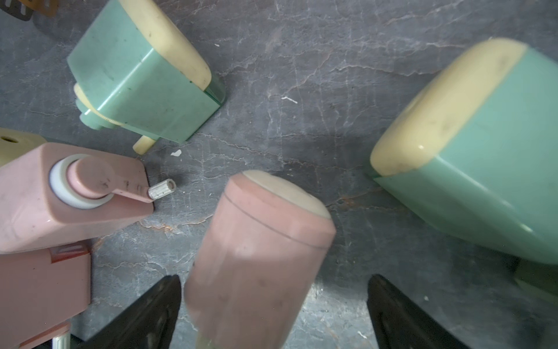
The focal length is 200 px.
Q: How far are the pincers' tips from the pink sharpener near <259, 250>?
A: 0.031 metres
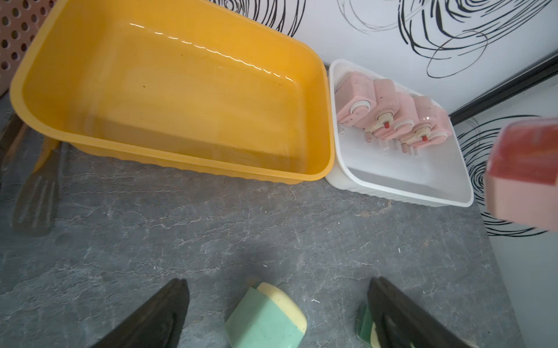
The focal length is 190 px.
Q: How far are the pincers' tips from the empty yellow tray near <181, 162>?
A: 0.166 metres
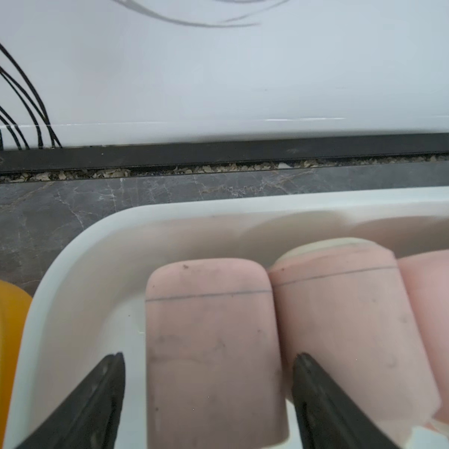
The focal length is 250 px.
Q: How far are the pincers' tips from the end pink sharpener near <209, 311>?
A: 0.019 metres
